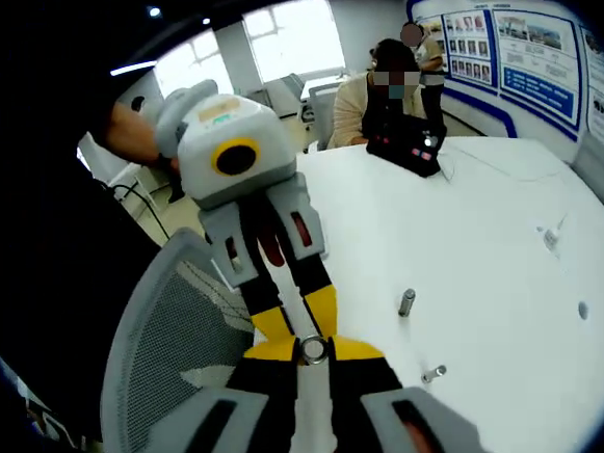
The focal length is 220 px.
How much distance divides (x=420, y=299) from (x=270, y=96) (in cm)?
457.3

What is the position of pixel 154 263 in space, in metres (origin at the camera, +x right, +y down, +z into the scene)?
(-0.201, 0.047, 0.244)

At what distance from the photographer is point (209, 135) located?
96 mm

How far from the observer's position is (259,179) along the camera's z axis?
0.136 meters

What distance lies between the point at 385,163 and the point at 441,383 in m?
0.527

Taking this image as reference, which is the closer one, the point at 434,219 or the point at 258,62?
the point at 434,219

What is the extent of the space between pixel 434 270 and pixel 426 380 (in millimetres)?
171

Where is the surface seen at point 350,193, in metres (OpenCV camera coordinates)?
(0.110, -0.075, 0.482)

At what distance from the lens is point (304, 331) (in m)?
0.280

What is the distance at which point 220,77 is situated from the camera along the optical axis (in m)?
3.414

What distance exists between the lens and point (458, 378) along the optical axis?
166mm

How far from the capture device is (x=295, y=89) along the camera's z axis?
1945 millimetres

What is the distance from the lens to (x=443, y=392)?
163 millimetres

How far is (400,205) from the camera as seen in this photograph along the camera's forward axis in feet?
1.364

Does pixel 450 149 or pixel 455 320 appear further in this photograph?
pixel 450 149

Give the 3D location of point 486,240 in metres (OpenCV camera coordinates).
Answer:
(0.332, 0.022, 0.293)

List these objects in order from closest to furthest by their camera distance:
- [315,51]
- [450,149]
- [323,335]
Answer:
[323,335] < [450,149] < [315,51]

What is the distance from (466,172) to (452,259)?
30.8 cm

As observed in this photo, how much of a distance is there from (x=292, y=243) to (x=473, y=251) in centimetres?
33.2

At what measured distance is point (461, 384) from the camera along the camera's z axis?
15.9cm

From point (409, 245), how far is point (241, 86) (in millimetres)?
4549

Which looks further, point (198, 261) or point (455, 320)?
point (198, 261)

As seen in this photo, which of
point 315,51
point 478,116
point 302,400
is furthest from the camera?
point 315,51
